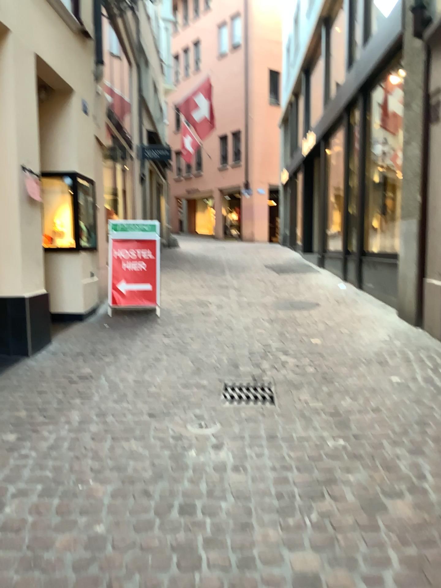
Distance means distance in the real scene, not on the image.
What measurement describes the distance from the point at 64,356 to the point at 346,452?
8.48 ft

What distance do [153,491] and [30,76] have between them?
3.83 metres

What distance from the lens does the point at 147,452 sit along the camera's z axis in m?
2.51

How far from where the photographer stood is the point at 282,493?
2.14 metres

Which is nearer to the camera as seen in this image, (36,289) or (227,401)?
(227,401)

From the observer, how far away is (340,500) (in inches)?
81.6

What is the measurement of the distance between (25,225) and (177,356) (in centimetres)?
178

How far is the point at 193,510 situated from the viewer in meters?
2.03

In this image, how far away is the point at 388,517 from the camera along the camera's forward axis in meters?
1.95

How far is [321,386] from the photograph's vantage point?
11.3 ft

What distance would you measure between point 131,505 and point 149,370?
5.90ft

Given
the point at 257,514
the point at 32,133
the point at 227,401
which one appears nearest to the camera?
the point at 257,514

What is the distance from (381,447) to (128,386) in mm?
1771

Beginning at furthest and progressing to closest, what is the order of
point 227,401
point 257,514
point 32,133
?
point 32,133 > point 227,401 > point 257,514

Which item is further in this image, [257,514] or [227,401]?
[227,401]

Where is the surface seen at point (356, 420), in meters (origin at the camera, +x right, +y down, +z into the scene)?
(0.79, 0.77, 2.84)

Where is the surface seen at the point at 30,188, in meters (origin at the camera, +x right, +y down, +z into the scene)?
(-1.71, -0.89, 4.38)

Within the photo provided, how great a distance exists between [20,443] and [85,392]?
0.74m

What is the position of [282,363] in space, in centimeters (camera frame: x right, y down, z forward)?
(52, 62, 400)

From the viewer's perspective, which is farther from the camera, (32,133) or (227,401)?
(32,133)

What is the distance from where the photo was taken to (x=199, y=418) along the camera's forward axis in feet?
9.64

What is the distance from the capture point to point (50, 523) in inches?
76.2

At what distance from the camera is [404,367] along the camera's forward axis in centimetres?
372
